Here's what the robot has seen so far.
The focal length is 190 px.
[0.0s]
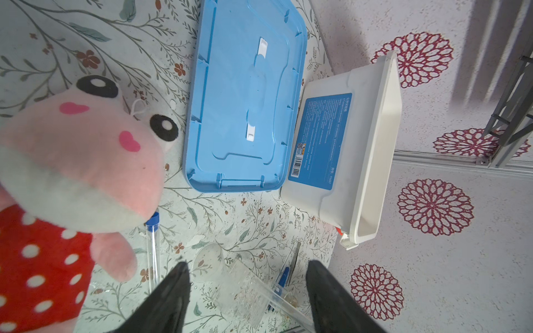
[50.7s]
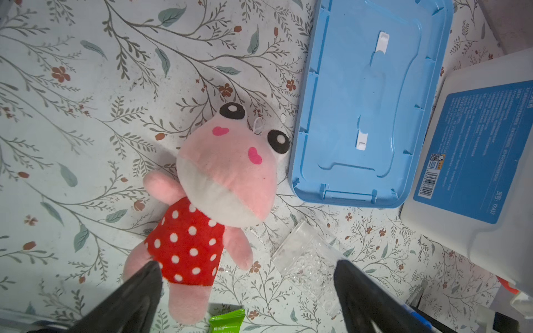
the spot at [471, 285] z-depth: 480 millimeters
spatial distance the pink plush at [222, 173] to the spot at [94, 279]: 206 millimeters
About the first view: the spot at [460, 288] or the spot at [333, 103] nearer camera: the spot at [333, 103]
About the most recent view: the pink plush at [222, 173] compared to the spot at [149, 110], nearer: the pink plush at [222, 173]
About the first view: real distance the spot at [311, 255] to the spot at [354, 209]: 400 millimeters
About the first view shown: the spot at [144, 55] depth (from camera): 208 millimeters
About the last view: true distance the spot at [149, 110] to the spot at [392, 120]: 363 millimeters
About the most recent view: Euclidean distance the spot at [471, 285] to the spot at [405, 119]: 501 millimeters
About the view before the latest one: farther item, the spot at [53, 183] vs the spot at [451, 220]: the spot at [451, 220]
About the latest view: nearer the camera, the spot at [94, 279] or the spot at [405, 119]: the spot at [94, 279]
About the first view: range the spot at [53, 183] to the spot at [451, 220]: 1034 millimeters
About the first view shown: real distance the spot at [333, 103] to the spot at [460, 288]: 746 millimeters
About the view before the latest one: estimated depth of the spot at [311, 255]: 635 millimeters
